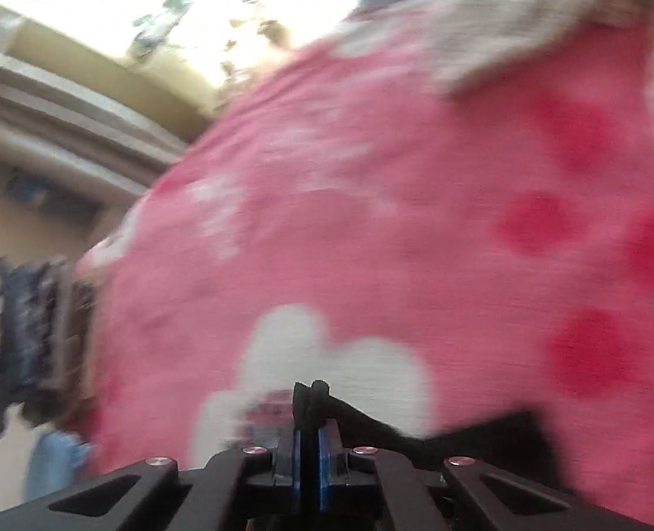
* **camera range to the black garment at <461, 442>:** 21.5cm.
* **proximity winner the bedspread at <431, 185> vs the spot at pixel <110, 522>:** The spot at pixel <110, 522>.
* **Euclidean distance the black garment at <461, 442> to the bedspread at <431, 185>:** 17.9cm.
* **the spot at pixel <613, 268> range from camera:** 20.2cm.
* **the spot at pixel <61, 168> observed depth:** 135.5cm.
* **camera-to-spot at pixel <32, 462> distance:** 53.4cm.
